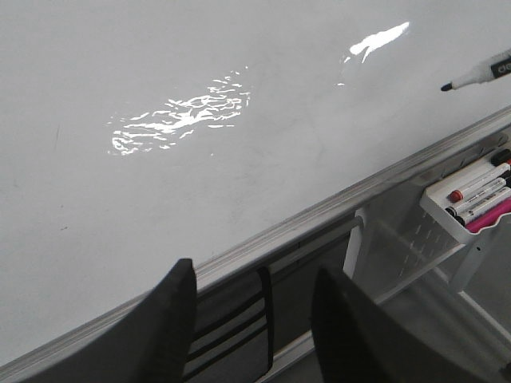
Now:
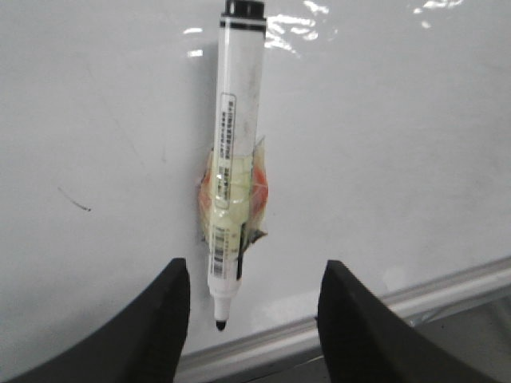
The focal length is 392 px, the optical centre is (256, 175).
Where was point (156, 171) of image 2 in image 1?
[10, 184]
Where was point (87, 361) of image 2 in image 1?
on the gripper
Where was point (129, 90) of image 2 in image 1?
out of view
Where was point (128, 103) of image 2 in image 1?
out of view
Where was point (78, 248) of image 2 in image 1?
out of view
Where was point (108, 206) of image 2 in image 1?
out of view
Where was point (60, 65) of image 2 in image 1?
out of view
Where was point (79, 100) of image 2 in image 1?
out of view
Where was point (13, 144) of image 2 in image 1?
out of view
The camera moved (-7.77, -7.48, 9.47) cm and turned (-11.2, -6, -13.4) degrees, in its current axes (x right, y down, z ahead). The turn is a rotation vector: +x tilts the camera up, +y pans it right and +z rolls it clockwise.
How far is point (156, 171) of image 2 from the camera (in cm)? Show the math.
Match in image 1: (10, 184)
Lens distortion: small
Corrected for the turn = (10, 184) rotated by (11.2, 6, 13.4) degrees = (71, 58)
Parallax in y = 58 - 171 = -113 px
Pixels from centre = 58 - 175 = -117 px
Depth = (focal length · move down - pixels from centre · move ahead) / parallax = (392 · (-7.48) - (-117) · 9.47) / (-113) = (-2932.16 - (-1107.99)) / (-113) = -1824.17 / (-113) = 16.1 cm
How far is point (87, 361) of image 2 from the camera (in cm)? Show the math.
Match in image 1: it moves with the camera, so can't triangulate
Depth by eye ≈ 6.5 cm
